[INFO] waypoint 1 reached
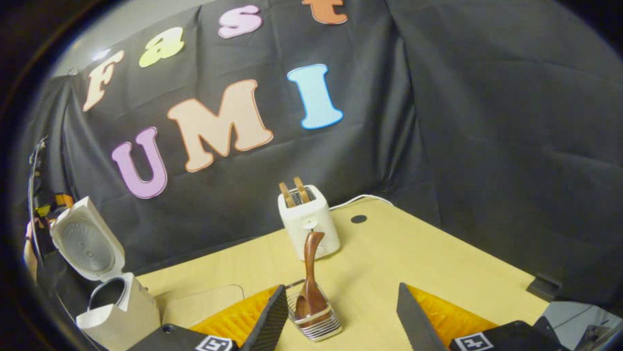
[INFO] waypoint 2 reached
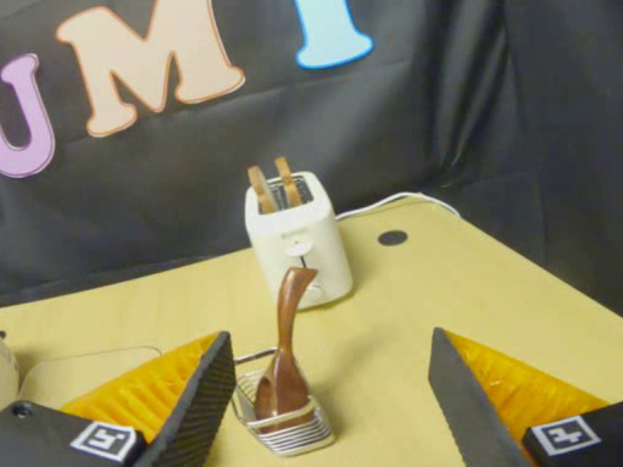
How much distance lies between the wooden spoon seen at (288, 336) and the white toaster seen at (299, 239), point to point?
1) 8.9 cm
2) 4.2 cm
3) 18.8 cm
3
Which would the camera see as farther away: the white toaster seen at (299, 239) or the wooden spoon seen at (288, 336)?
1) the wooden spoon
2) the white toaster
2
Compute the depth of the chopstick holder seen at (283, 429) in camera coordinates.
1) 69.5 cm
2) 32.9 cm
2
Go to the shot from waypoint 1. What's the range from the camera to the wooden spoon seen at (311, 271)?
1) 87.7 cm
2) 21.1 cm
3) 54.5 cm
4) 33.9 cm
4
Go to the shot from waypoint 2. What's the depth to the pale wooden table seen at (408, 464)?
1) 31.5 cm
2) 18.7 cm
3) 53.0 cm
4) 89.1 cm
1
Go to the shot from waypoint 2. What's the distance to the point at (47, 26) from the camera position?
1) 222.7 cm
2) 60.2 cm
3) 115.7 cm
2
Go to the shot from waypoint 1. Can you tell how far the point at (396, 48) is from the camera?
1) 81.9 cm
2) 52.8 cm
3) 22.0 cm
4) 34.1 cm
1
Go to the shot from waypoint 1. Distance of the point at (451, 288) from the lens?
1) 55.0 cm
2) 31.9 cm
2
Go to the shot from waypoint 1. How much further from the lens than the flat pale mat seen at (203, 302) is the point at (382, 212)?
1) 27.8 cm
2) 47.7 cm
1
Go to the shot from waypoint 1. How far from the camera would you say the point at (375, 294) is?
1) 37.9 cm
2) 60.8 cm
1
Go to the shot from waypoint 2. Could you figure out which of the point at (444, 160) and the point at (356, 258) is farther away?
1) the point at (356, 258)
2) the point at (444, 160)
2
